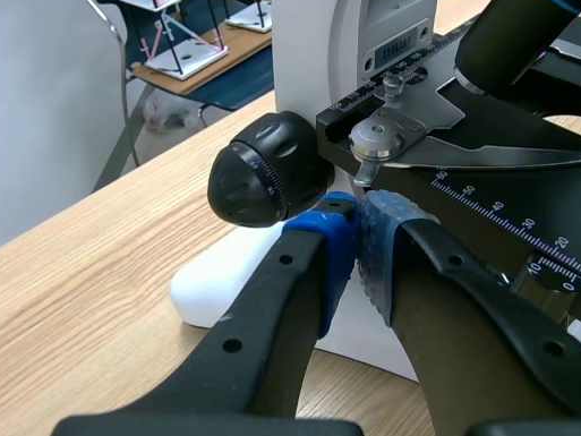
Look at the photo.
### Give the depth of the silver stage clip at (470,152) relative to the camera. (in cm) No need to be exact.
14cm

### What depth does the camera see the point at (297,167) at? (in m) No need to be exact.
0.22m

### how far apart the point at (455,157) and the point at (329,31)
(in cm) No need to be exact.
8cm

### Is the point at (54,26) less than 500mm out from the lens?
no

